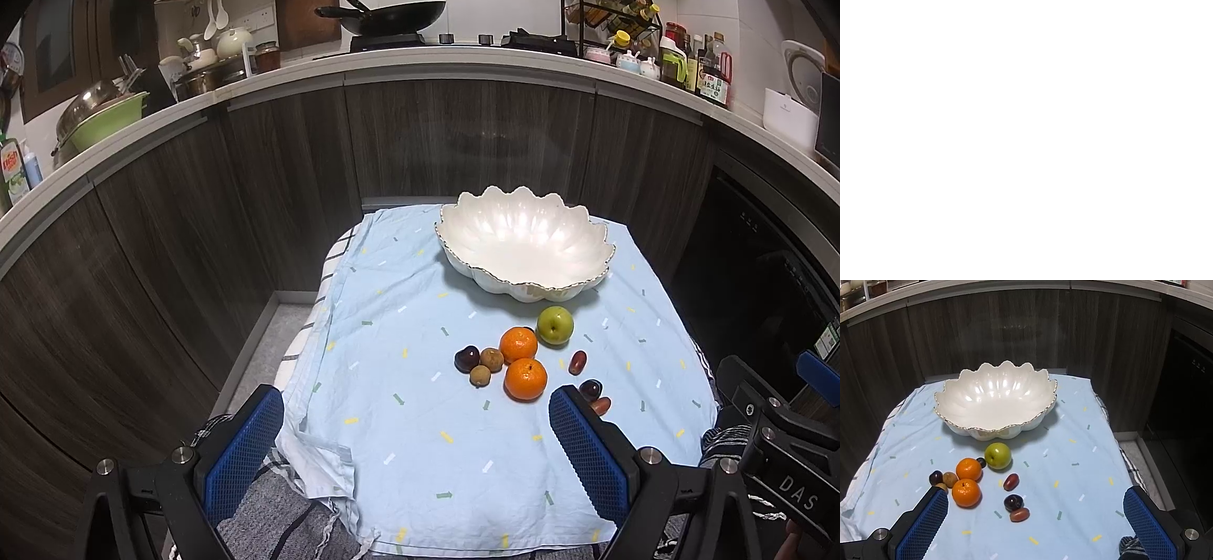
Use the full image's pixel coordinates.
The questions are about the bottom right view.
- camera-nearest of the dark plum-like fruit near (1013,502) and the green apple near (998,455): dark plum-like fruit
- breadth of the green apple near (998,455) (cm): 4.9
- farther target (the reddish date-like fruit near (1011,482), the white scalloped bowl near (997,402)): white scalloped bowl
